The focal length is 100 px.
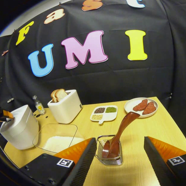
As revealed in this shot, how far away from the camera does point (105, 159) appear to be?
0.674ft

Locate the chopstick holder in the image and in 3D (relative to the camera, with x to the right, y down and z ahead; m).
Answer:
(110, 157), at (0.032, 0.194, 0.199)

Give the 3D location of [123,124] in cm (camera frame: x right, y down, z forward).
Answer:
(8.0, 9.8, 23.8)

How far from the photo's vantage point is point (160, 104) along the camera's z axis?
1.520 ft

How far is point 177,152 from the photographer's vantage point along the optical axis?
0.175 feet

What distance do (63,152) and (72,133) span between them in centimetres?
39.6

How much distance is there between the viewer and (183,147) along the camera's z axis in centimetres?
16.3

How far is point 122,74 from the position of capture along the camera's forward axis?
0.714 meters

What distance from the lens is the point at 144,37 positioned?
22.48 inches

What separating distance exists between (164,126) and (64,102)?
1.736 feet

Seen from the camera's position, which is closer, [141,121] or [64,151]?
[64,151]

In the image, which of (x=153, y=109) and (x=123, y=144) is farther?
(x=153, y=109)

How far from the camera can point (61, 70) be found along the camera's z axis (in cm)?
77.0

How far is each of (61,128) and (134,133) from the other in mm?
414

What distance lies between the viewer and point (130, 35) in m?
0.588

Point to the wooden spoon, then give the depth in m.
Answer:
(120, 133), 0.242 m

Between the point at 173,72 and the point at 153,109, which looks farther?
the point at 173,72

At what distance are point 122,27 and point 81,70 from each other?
520mm

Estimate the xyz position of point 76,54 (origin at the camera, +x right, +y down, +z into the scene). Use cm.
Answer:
(-14.7, -34.0, 70.7)
